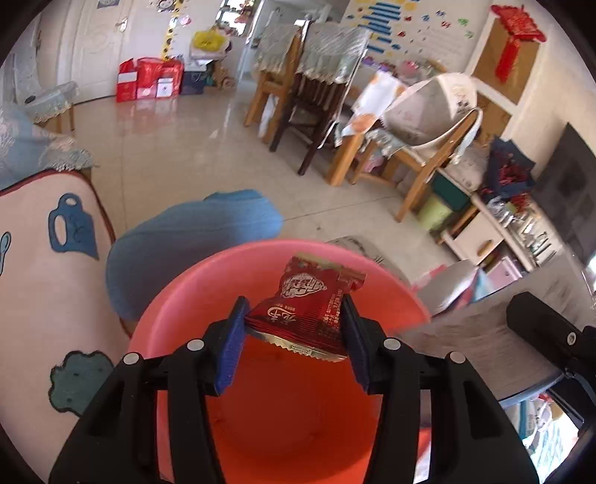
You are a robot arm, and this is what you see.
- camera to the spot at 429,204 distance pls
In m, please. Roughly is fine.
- 1.4 m.
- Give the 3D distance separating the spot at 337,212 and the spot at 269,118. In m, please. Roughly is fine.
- 1.0 m.
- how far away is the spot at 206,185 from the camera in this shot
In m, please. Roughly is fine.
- 1.0 m.
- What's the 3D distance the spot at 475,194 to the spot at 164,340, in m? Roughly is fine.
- 1.7 m.
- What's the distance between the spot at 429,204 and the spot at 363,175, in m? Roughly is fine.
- 0.6 m.
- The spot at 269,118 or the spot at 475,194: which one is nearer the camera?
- The spot at 475,194.
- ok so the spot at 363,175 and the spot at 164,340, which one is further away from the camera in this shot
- The spot at 363,175.
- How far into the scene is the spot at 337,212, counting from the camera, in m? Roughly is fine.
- 1.2 m.
